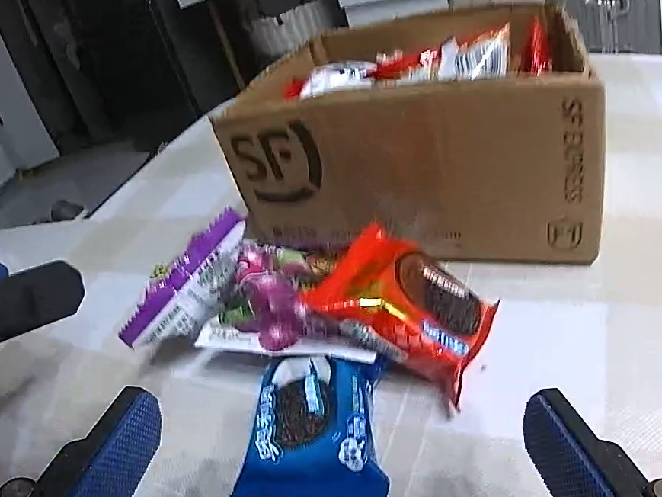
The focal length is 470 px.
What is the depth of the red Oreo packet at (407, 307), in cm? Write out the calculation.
Physical size: about 7.6 cm
Edge pixels: (339, 261), (476, 354)
Size in the image = sqrt((476 - 339)^2 + (354 - 261)^2) = 166 px
Depth = focal length * physical size / size in the image = 470 * 7.6 / 166 = 21.5 cm
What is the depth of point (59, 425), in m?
0.264
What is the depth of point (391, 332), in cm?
19.4
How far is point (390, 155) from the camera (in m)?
0.242
